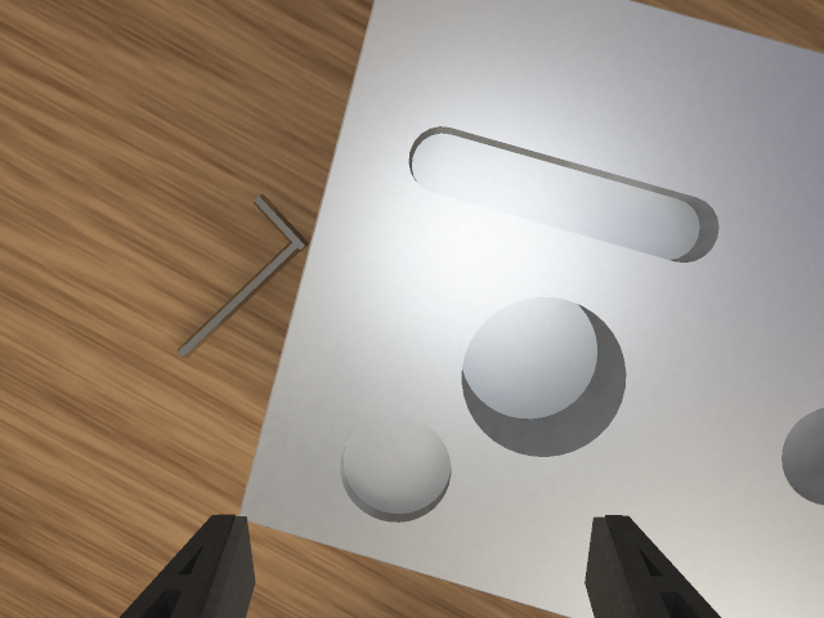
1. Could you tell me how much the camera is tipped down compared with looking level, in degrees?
About 82°
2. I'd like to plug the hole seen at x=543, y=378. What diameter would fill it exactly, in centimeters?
About 4 cm
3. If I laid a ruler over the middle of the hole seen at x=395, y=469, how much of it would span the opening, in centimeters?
About 3 cm
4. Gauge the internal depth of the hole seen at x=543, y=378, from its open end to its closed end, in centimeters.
About 3 cm
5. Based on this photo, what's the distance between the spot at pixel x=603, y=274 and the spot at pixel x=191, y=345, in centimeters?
About 14 cm
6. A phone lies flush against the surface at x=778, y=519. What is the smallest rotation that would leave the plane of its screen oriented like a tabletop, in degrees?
About 0°
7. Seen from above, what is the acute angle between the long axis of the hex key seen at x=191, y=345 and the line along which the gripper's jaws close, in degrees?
About 43°
